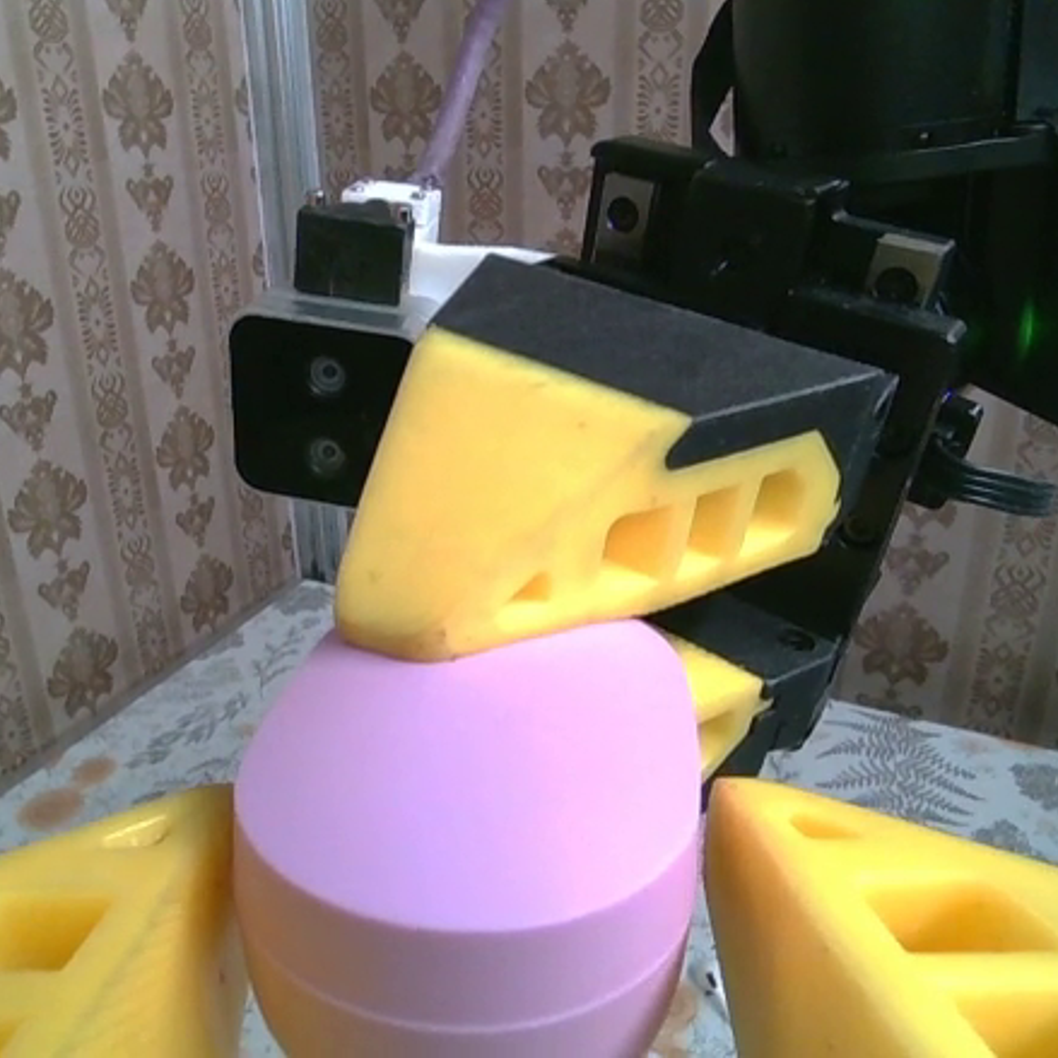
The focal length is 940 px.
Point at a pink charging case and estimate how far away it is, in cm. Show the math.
Location: (468, 839)
Opposite edges: (237, 839), (697, 839)
Apparent size = 697 − 237 = 460 px
Actual size ≈ 3.6 cm
Distance = focal length × actual size ÷ apparent size = 940 × 3.6 ÷ 460 = 7.4 cm
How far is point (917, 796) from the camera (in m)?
0.595
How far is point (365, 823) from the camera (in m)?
0.073
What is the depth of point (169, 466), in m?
0.780
